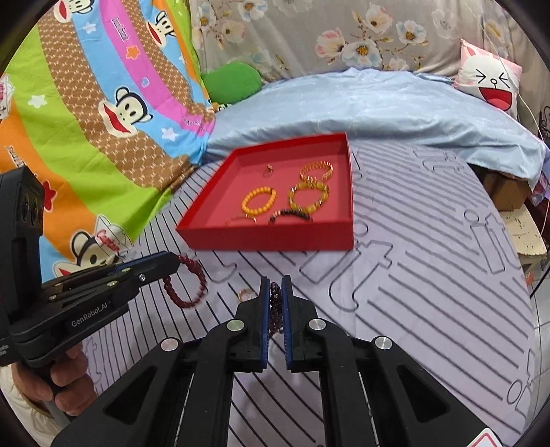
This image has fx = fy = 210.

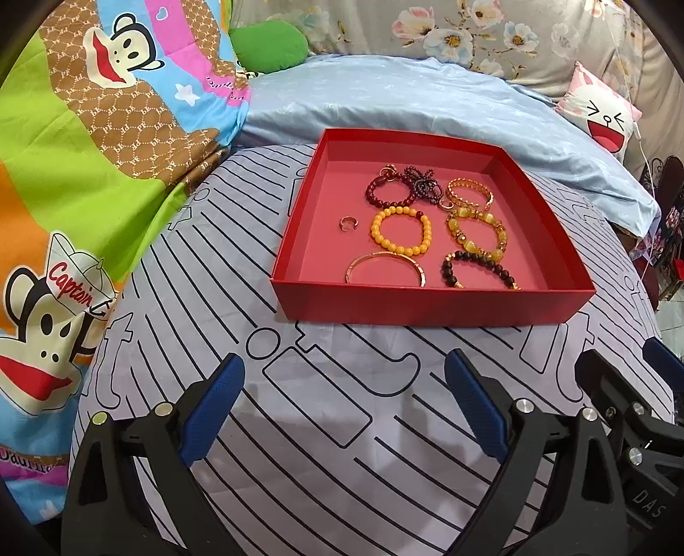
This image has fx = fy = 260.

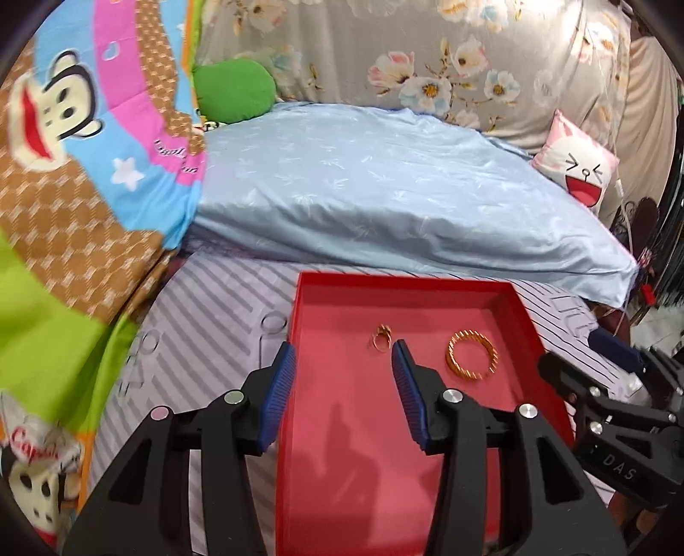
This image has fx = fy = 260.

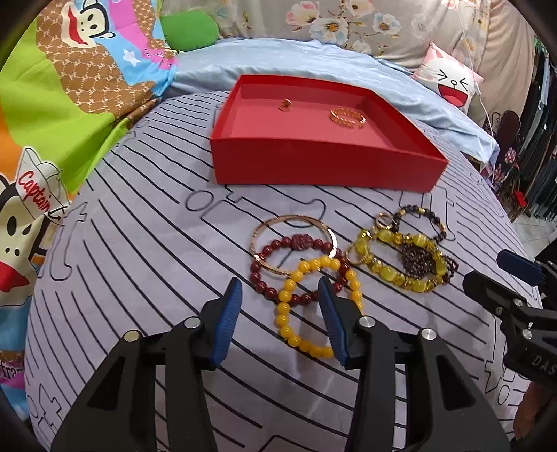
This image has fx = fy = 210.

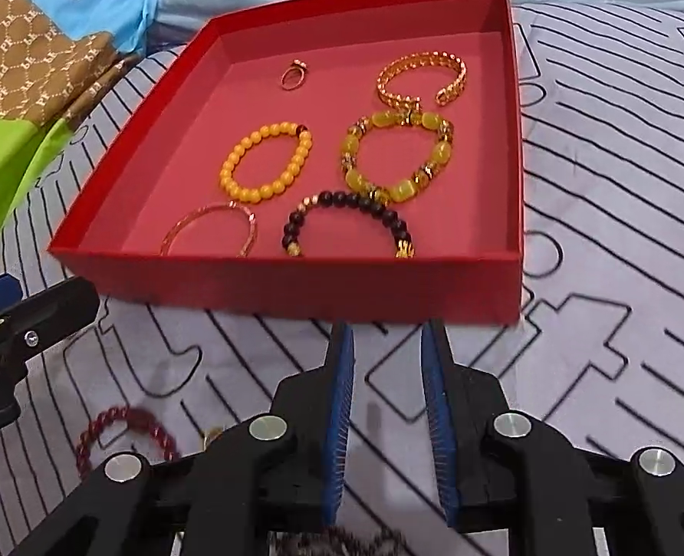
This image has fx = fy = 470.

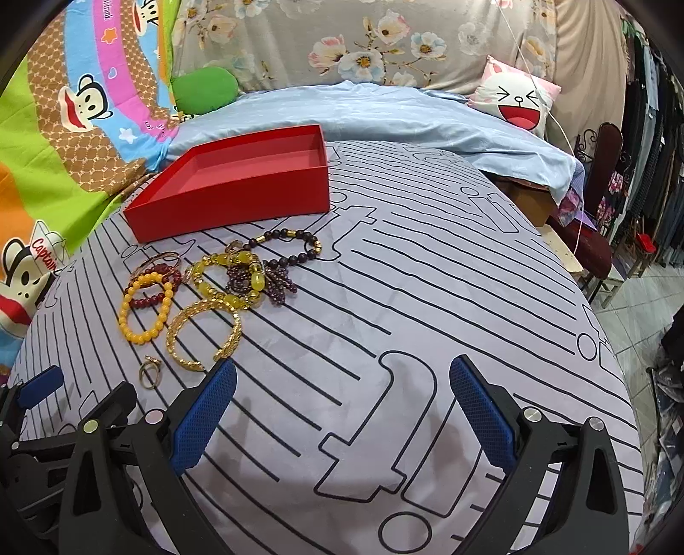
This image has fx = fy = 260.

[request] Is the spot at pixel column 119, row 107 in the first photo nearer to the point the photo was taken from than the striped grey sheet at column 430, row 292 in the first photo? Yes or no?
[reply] no
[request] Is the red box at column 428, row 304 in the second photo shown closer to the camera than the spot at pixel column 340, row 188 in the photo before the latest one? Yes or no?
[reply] yes
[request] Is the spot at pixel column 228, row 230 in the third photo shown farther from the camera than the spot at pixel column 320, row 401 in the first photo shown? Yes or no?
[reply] yes
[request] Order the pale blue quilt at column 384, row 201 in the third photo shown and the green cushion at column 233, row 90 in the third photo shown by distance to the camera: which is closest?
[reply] the pale blue quilt
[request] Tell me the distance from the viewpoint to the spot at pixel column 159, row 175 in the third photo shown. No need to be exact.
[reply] 331 mm
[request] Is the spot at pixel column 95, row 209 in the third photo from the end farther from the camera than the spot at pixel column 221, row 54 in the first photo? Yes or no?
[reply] no
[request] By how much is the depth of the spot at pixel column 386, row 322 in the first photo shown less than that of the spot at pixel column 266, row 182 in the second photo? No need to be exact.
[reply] 137 mm
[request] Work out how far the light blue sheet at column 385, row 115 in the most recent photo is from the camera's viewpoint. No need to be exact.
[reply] 540 mm
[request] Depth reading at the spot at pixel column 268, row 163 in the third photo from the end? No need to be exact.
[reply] 177 mm
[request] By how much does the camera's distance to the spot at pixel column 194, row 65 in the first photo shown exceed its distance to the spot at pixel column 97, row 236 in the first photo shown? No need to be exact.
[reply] 410 mm
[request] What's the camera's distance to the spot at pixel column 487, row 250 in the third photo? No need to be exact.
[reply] 395 mm
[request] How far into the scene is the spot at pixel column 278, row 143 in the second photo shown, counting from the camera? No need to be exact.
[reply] 442 mm
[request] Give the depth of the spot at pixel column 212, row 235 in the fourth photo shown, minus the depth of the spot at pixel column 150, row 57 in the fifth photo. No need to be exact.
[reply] -299 mm
